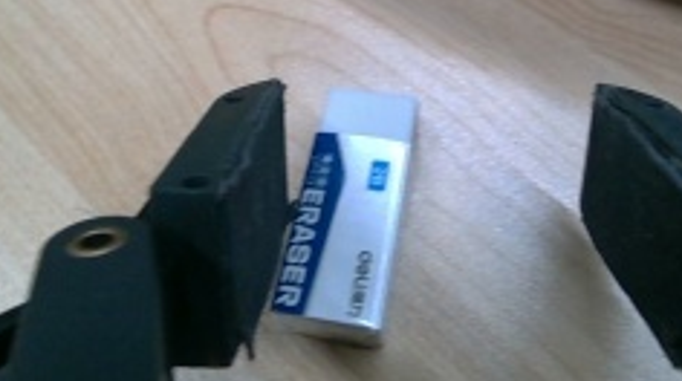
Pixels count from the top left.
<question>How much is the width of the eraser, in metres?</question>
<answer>0.017</answer>
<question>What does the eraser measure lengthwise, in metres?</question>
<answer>0.043</answer>
